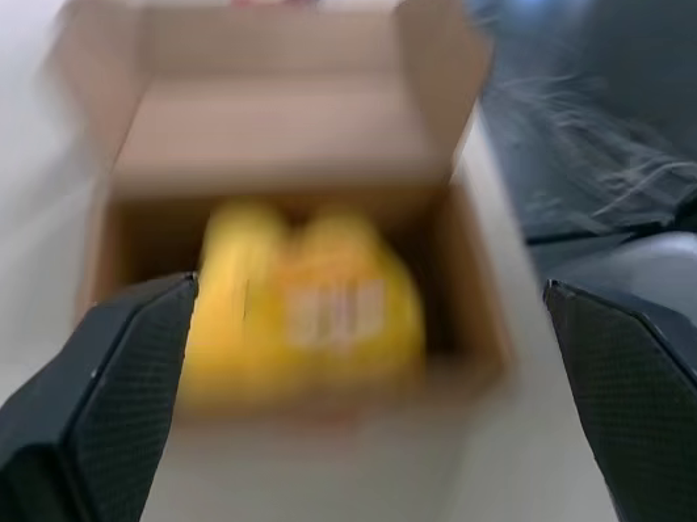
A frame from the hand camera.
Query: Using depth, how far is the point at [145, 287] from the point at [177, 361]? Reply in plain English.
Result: 1.5 cm or so.
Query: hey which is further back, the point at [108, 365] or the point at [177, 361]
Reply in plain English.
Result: Looks like the point at [177, 361].
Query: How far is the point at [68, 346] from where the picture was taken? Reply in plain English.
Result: Its depth is about 6.7 cm.
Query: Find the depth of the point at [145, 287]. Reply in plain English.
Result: Maybe 8.6 cm.
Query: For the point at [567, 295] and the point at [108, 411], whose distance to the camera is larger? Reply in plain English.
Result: My answer is the point at [567, 295].
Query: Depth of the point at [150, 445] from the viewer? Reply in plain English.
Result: It's roughly 7.7 cm from the lens.
